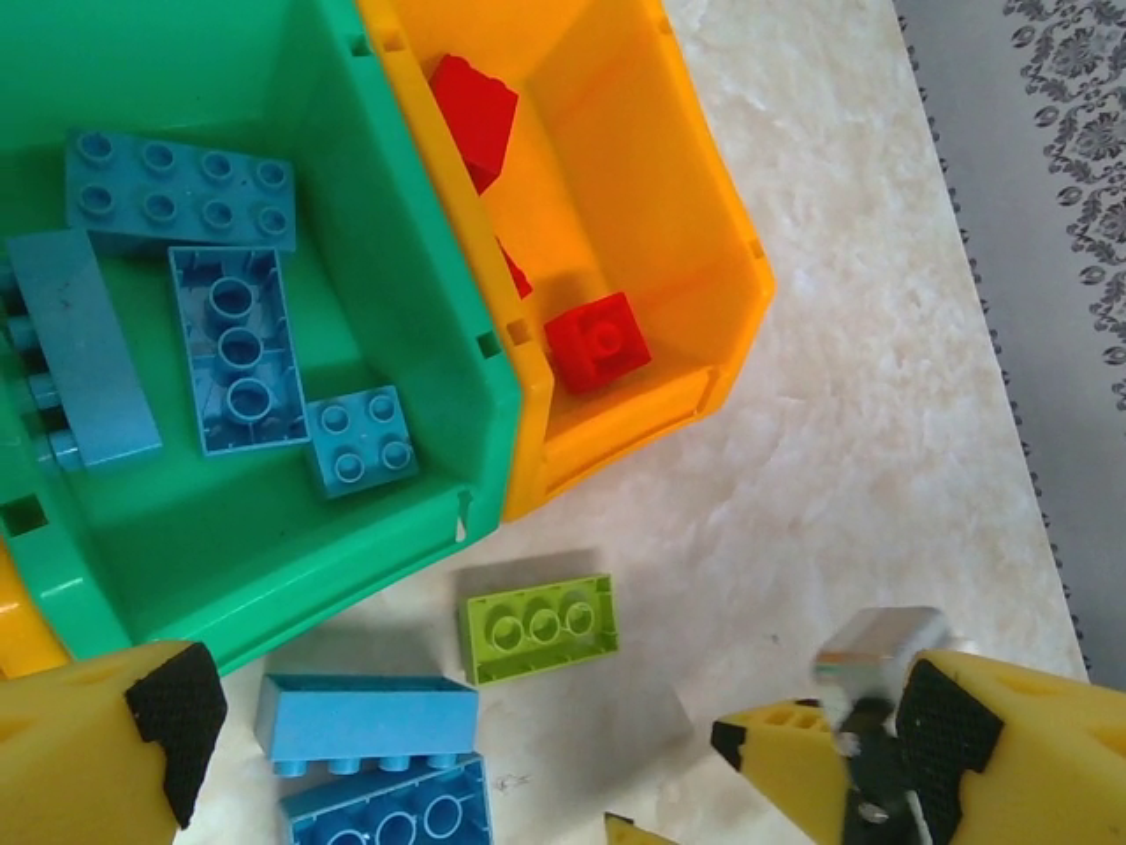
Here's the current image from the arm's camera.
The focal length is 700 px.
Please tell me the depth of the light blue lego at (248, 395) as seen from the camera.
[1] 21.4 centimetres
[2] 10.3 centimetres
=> [1]
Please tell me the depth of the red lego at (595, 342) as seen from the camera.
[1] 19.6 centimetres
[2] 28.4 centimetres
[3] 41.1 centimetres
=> [2]
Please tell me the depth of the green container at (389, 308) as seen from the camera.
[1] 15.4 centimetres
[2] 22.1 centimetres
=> [2]
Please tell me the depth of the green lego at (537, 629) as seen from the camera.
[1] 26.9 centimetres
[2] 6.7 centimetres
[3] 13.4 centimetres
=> [1]
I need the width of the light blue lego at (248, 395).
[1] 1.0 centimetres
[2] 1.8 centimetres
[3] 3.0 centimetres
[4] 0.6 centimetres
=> [3]
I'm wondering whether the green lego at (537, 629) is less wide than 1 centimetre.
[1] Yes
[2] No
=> [2]
